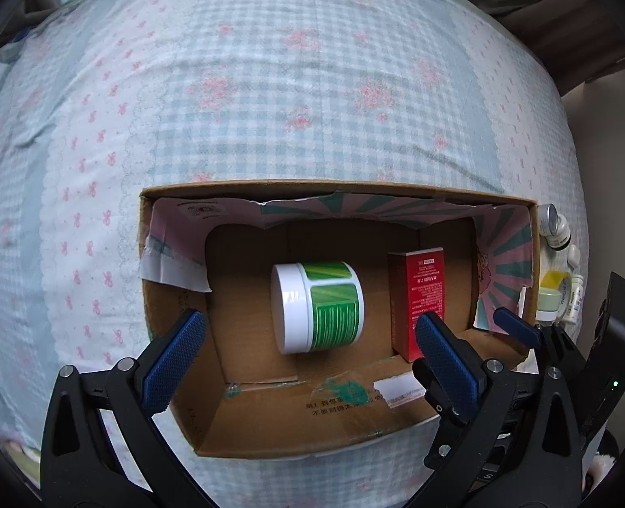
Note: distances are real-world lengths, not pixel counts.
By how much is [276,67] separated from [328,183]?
0.588ft

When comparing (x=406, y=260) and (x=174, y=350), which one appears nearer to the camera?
(x=174, y=350)

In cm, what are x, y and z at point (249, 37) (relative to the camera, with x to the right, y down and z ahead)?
(-6.9, -23.7, 19.0)

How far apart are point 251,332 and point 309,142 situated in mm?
176

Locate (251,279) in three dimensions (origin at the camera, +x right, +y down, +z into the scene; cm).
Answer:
(-5.0, 2.2, 20.3)

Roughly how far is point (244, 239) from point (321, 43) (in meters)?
0.23

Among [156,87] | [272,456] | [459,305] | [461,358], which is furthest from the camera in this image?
[459,305]

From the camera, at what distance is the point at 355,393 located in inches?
7.05

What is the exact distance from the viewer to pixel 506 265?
0.660 ft

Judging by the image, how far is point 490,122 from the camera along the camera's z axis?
0.25 m

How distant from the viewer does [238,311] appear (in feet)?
0.66

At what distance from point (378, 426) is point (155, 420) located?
23.0 centimetres

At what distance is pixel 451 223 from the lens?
0.782ft

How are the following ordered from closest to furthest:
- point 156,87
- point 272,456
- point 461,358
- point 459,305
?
point 461,358 → point 272,456 → point 156,87 → point 459,305

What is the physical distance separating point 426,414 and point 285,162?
237 millimetres

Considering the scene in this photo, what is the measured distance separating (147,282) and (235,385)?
0.474 ft

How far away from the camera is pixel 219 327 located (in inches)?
7.82

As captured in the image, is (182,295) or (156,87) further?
(156,87)

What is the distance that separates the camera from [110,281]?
0.18 m

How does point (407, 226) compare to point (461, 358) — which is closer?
point (461, 358)

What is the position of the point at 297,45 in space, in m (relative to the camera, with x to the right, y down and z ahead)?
(-0.016, -0.226, 0.201)

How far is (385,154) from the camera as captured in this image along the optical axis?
225 mm

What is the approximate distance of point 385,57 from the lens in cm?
21.9
